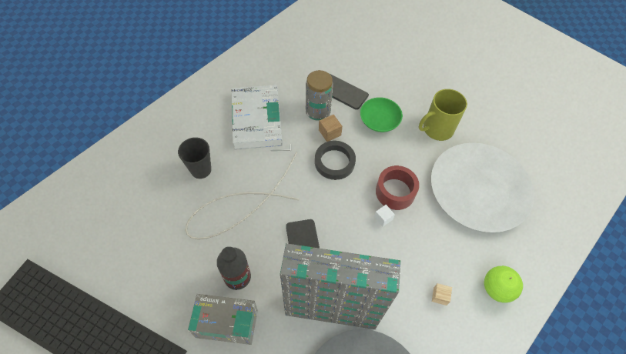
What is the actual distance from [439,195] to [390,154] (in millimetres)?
171

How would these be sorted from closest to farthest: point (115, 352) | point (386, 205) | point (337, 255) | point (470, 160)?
point (337, 255), point (115, 352), point (386, 205), point (470, 160)

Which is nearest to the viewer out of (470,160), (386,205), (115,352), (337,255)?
(337,255)

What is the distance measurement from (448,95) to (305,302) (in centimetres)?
67.5

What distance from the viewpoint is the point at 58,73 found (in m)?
2.330

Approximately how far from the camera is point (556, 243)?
111.2 cm

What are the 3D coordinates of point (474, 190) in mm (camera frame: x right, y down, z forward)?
(413, 34, 1176)

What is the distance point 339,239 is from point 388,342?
10.09 inches

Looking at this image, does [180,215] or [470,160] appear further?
[470,160]

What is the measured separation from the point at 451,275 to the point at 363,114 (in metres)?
0.488

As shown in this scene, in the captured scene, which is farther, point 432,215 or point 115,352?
point 432,215

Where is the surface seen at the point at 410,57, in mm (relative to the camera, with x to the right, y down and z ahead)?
(300, -367, 1410)

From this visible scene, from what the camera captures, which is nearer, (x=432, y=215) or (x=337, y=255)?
(x=337, y=255)

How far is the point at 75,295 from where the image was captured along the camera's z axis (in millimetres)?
1010

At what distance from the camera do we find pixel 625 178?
1208 millimetres

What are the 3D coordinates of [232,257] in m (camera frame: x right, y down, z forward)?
(-0.160, 0.161, 0.924)

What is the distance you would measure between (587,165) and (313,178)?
0.734 meters

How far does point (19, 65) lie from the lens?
2.353 meters

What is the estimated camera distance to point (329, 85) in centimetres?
117.4

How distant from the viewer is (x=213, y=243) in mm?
1095

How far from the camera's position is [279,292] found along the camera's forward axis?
3.410 ft

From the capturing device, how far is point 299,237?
1.098m

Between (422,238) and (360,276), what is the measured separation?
0.392 m
